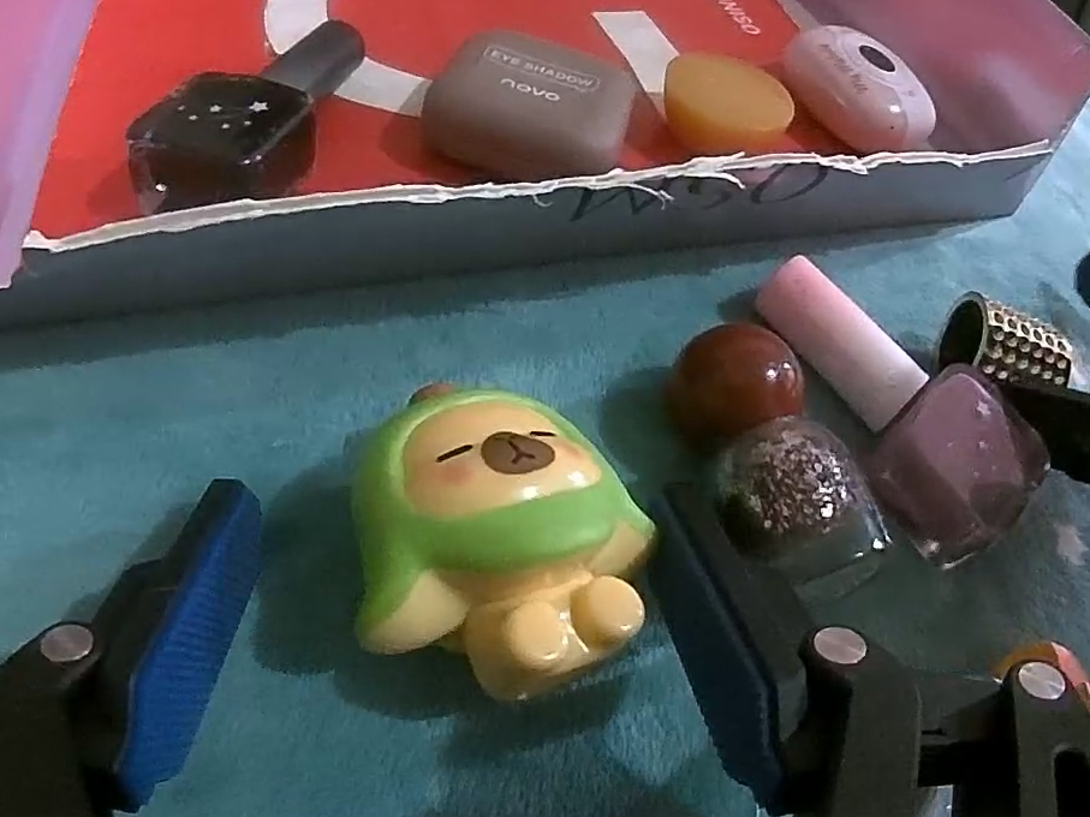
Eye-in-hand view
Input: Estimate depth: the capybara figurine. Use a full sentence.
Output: From where the picture was taken, the capybara figurine is about 9.0 centimetres away.
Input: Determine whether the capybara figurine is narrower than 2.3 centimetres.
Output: Nope
